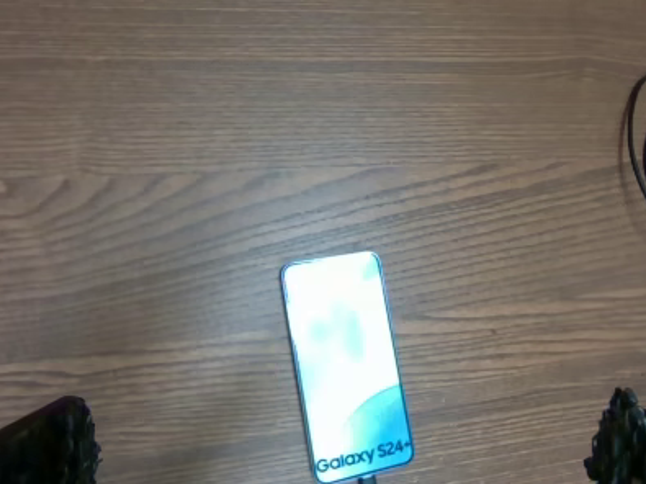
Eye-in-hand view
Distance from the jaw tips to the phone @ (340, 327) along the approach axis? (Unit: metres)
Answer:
The phone @ (340, 327): 0.250m.
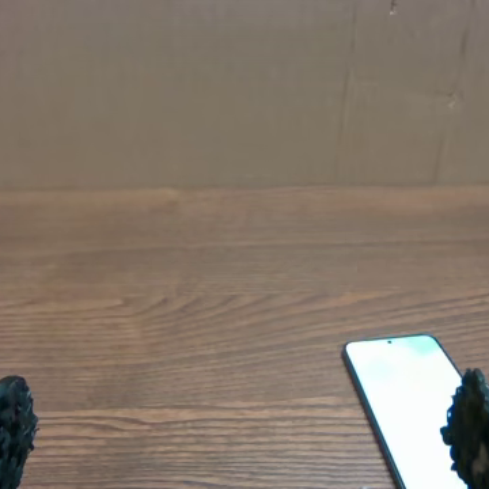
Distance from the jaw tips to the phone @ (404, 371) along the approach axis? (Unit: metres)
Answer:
The phone @ (404, 371): 0.171m.
